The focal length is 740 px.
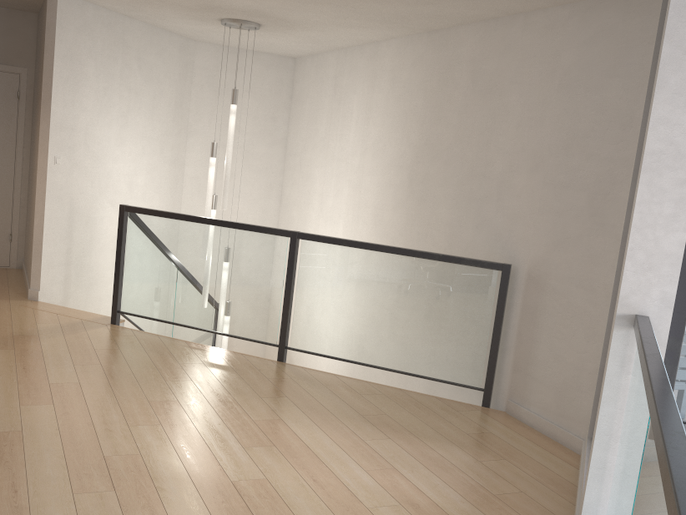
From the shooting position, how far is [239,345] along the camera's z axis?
921 centimetres

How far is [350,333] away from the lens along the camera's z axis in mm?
5432

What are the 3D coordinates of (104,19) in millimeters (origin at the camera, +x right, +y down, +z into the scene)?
(-2220, -2215, 6847)

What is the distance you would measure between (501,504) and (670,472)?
2476mm

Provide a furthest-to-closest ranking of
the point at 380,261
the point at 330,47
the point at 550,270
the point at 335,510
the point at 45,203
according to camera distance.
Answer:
the point at 330,47 → the point at 45,203 → the point at 380,261 → the point at 550,270 → the point at 335,510

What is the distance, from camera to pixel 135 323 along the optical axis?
6.41 m

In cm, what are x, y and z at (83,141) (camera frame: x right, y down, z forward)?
(-242, -108, 682)

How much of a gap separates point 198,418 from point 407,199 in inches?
115

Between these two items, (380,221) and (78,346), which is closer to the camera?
(78,346)

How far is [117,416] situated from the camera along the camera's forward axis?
414cm

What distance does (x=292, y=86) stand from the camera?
29.3 feet

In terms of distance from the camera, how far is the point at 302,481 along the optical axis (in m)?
3.61

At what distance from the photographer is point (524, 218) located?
501 centimetres

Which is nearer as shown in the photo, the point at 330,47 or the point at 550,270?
the point at 550,270

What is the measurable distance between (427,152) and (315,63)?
2.77 metres

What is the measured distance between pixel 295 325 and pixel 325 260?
1.83ft

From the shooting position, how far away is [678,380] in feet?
10.1

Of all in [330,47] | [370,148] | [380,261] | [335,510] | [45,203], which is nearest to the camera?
[335,510]

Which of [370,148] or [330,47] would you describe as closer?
[370,148]

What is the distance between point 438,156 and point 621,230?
2.03 meters

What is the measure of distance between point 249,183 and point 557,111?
4.84 m

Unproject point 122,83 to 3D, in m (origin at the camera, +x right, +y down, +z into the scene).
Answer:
(-2.17, -1.72, 7.23)

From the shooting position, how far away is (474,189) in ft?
18.2
